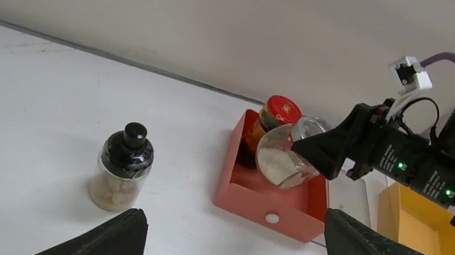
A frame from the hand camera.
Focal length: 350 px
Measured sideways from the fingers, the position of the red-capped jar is 2.3 in right.
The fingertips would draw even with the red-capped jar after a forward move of 13.7 in.
